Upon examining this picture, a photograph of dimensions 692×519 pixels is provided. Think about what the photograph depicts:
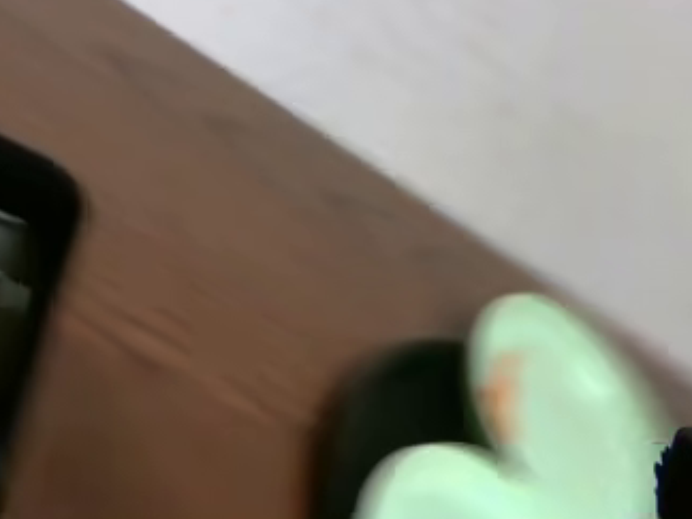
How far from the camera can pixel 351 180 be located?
1.968 feet

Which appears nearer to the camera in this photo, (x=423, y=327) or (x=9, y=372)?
(x=9, y=372)

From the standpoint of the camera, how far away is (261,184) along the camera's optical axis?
0.493 meters

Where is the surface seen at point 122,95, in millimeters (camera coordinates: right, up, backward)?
(-148, 109, -451)

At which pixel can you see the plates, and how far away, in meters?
(500,468), 0.397 meters

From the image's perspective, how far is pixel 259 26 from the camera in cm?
55.1

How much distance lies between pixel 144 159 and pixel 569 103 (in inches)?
15.24

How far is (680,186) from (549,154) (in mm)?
146

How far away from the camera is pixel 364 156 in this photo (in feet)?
2.094

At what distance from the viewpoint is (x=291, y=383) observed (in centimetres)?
37.2

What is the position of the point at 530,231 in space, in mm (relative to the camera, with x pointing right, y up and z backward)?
(188, 29, -712)

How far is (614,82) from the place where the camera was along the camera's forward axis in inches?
23.87

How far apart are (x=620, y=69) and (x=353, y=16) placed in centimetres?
24.0

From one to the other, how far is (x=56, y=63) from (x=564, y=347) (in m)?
0.410

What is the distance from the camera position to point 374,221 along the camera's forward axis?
57.5cm

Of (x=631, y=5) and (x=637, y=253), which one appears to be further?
(x=637, y=253)

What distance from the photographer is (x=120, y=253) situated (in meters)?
0.352

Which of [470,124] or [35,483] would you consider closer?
[35,483]
